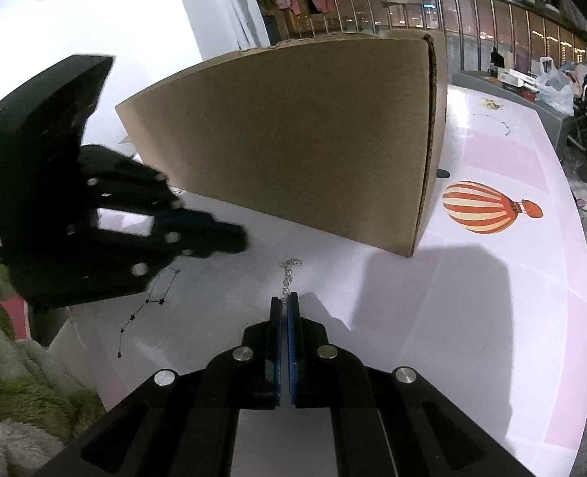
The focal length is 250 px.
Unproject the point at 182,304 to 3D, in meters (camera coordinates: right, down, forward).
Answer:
(-0.071, 0.043, 0.148)

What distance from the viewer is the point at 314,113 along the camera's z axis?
0.332 ft

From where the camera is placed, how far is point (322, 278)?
0.142 meters

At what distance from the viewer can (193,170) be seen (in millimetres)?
201

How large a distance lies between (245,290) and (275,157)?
79 millimetres

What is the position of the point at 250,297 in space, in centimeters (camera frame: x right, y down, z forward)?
(-2.5, 3.4, 14.2)

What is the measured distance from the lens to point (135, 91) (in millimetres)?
1196

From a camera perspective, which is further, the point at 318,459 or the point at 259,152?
the point at 259,152

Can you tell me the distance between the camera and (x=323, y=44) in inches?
2.86

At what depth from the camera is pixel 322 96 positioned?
0.302ft

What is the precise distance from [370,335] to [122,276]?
125mm

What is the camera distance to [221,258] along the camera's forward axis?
0.554ft

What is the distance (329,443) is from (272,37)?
1831mm

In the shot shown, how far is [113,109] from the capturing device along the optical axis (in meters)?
1.123

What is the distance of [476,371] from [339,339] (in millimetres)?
74

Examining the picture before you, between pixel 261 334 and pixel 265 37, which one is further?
pixel 265 37

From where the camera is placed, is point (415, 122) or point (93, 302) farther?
point (93, 302)

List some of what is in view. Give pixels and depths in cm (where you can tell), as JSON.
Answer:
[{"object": "fluffy sleeve", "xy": [6, 361]}, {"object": "pale pink table", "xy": [428, 341], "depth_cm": 10.3}, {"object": "cardboard box", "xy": [305, 156], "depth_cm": 12.4}, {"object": "short silver chain", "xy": [288, 278]}]
